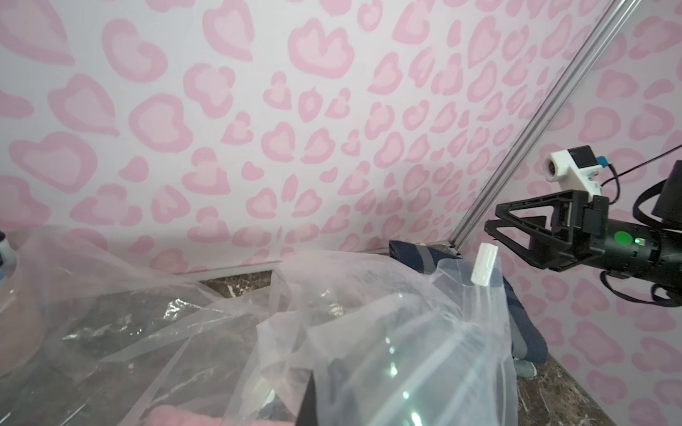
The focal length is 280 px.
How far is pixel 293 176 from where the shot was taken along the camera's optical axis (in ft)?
1.578

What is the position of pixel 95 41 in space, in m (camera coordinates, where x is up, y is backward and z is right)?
(0.163, -0.273, -0.249)

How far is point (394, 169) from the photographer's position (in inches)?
23.29

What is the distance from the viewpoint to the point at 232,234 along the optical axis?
1.606 feet

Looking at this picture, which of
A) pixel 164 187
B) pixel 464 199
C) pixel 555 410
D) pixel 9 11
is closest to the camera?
pixel 9 11

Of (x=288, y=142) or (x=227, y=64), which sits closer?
(x=227, y=64)

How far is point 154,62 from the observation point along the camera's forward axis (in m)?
0.306

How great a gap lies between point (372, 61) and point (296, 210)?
0.269 m

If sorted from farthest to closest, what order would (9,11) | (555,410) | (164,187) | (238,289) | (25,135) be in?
(555,410)
(238,289)
(164,187)
(25,135)
(9,11)

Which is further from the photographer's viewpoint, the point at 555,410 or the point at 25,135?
the point at 555,410

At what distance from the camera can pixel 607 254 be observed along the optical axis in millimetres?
321

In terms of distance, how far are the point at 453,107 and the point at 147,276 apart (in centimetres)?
62.8

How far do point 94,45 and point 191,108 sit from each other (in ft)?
0.334

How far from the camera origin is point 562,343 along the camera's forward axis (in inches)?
27.66

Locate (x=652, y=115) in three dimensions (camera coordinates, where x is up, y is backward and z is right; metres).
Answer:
(0.179, -0.575, 0.613)

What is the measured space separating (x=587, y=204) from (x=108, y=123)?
55.8 cm

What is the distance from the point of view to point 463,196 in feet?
2.558

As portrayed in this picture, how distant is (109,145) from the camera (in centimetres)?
32.8

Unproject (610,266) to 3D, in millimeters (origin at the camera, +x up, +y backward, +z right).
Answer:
(-58, -329, 308)

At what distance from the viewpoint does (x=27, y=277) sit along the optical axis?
11.58 inches

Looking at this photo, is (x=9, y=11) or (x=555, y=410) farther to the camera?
(x=555, y=410)

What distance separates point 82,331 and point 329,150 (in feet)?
1.407

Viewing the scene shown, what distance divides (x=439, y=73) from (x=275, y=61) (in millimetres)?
297
